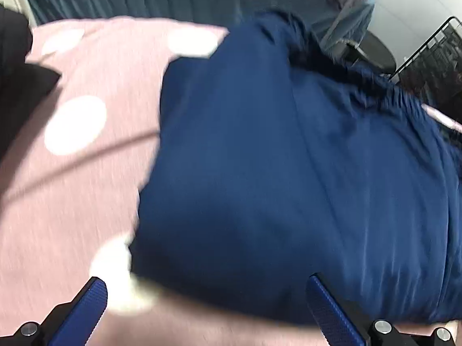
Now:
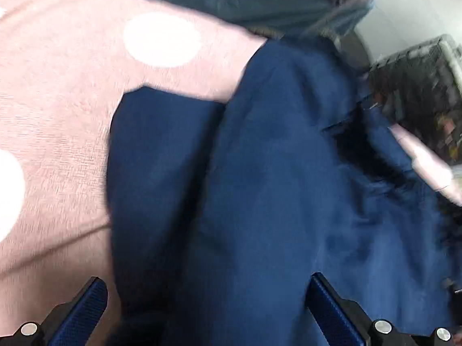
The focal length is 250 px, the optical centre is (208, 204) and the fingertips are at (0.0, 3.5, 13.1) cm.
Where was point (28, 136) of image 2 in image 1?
[108, 89]
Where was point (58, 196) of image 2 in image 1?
[127, 118]
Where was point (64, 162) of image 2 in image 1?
[132, 100]
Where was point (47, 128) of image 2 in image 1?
[121, 84]
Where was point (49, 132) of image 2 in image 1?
[122, 86]
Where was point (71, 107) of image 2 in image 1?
[136, 74]
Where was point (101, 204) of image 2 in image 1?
[156, 121]
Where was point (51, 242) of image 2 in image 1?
[120, 142]
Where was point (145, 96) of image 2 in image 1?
[180, 62]
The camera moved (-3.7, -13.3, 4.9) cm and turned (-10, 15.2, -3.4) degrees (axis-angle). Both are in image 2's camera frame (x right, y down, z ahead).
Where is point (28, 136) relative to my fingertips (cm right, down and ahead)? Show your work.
In image 1: (108, 89)
Lens distortion: too large to triangulate
Depth: about 13.9 cm
Right of the camera: about -12.8 cm
Down from the camera: about -4.8 cm
Offset = (right, down, depth) - fingertips = (-12.8, -4.8, 13.9) - (0.0, 3.5, 13.1) = (-12.8, -8.3, 0.8) cm
Is that point where the fingertips would close? no
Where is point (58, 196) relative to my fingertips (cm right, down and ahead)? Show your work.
In image 1: (127, 118)
Lens distortion: too large to triangulate
Depth: about 14.7 cm
Right of the camera: about -10.1 cm
Down from the camera: about -0.5 cm
Offset = (right, down, depth) - fingertips = (-10.1, -0.5, 14.7) - (0.0, 3.5, 13.1) = (-10.1, -4.0, 1.6) cm
Is that point where the fingertips would close? no
